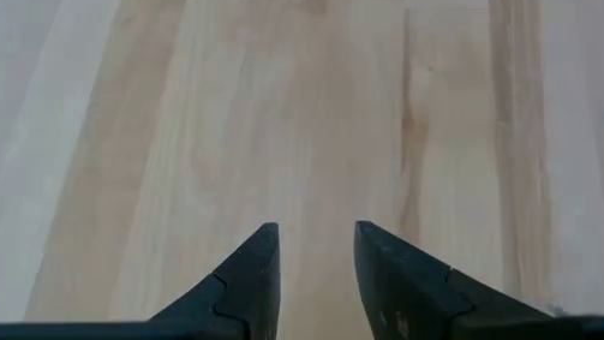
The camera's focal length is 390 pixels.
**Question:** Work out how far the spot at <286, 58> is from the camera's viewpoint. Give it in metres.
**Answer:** 0.231

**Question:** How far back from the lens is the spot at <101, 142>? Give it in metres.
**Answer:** 0.222

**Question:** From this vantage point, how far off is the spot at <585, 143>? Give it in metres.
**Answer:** 0.202

